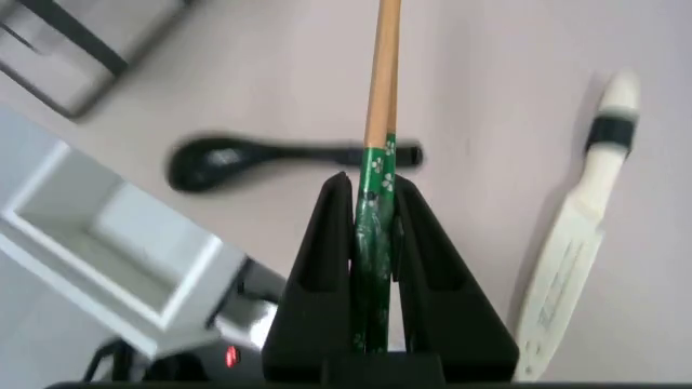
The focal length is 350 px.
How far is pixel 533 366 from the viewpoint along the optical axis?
0.611ft

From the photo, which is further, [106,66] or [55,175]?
[55,175]

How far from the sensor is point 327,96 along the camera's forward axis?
24.4 cm

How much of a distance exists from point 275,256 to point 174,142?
0.348 feet

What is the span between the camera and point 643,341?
0.195 meters

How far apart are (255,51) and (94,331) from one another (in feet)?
3.481

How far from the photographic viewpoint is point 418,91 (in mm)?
243

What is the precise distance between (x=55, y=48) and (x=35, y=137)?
3.611 ft

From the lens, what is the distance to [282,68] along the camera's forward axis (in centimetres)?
25.1

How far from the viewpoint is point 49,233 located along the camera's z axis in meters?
0.540

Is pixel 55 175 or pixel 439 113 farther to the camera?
pixel 55 175

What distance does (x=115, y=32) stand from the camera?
0.259 m

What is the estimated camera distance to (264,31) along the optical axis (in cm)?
26.1

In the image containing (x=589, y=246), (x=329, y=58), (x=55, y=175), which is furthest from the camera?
(x=55, y=175)

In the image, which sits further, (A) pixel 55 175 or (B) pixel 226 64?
(A) pixel 55 175

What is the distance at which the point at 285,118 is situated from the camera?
23.9 centimetres

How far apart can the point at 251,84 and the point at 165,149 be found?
7.3cm

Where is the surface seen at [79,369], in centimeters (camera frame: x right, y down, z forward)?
(-71.3, 46.8, 95.3)

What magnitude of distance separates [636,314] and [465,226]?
0.351 ft

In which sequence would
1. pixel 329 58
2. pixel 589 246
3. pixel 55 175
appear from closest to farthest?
pixel 589 246 → pixel 329 58 → pixel 55 175

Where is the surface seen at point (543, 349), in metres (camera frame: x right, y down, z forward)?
(0.109, 0.082, 0.187)

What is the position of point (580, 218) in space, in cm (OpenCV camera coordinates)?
(14.1, 1.3, 20.5)

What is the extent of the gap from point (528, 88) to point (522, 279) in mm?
133
